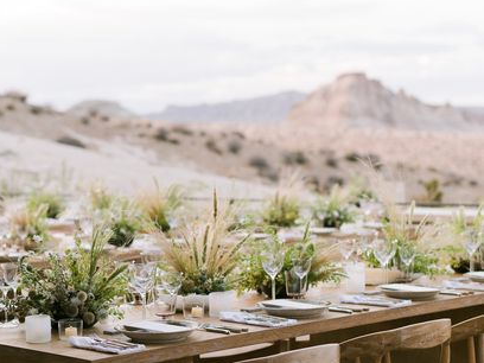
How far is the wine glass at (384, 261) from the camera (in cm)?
575.8
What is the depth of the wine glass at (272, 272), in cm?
491.4
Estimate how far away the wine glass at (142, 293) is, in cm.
454.3
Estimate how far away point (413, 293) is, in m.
5.141
